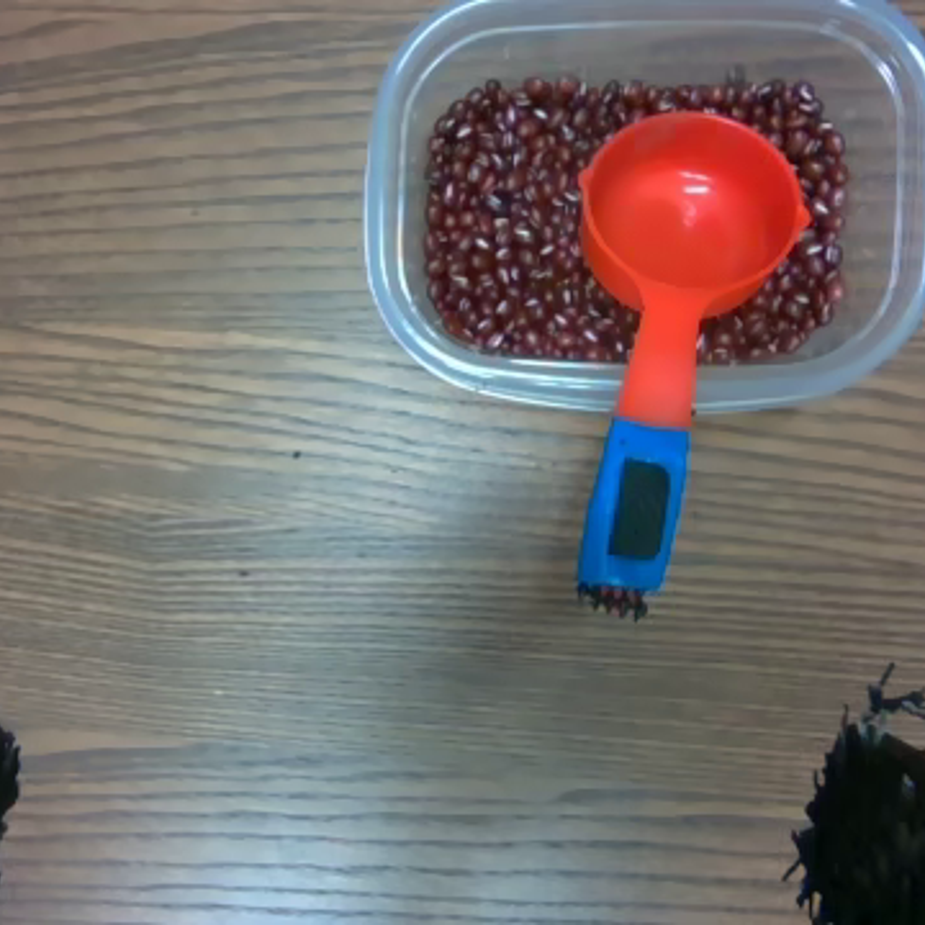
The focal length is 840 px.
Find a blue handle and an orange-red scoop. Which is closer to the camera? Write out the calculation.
Blue handle: at (630, 522), depth ≈ 22.0 cm
Orange-red scoop: at (695, 214), depth ≈ 27.2 cm
Comparison: 22.0 < 27.2
Closer to the camera: blue handle
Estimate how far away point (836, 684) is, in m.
0.303
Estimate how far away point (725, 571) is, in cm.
30.6
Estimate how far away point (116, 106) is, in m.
0.323
